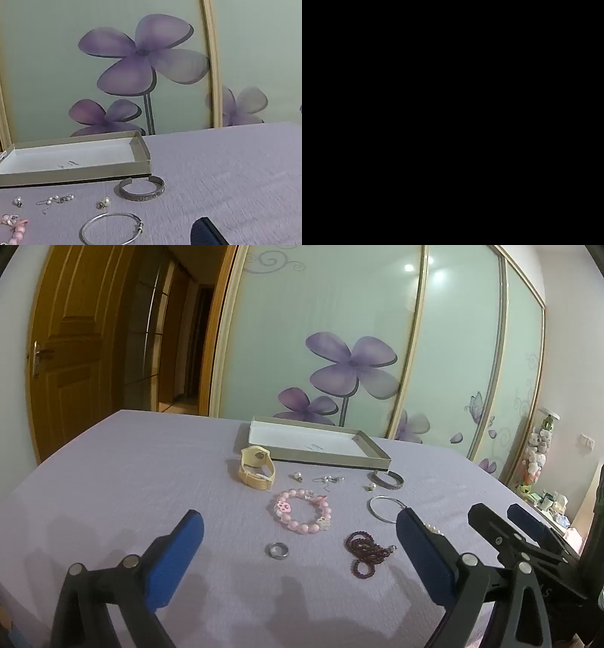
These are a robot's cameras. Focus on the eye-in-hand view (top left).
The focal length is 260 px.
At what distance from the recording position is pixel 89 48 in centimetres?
88.4

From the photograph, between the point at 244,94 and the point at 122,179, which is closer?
the point at 122,179

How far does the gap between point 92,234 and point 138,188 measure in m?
0.119

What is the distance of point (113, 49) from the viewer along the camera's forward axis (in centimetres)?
90.2

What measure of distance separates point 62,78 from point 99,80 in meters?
0.134

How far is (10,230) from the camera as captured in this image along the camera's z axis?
270mm

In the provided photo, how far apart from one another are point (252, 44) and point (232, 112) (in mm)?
304

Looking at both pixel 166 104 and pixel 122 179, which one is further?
pixel 166 104

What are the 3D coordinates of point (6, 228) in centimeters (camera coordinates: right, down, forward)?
(-17.6, 13.4, 27.3)

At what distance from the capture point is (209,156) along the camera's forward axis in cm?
49.0

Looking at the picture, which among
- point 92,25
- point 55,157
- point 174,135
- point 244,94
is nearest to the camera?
point 55,157

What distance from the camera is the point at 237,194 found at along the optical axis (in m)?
0.348

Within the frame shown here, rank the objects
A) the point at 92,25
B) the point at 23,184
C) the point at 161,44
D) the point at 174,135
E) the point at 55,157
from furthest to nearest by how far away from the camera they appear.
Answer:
the point at 161,44 > the point at 92,25 > the point at 174,135 > the point at 55,157 > the point at 23,184

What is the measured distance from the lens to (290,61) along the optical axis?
3.597ft

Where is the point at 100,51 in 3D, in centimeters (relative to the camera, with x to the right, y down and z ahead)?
(-16.7, -25.4, 89.4)

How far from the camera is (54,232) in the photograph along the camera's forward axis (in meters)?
0.274

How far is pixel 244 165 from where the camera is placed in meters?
0.444

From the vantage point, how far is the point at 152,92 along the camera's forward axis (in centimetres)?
96.5

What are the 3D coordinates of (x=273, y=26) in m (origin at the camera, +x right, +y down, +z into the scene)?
(0.577, -0.428, 1.039)

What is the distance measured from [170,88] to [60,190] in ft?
2.217

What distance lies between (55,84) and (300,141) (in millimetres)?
791

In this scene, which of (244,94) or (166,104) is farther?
(244,94)

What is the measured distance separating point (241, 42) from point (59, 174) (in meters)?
0.919
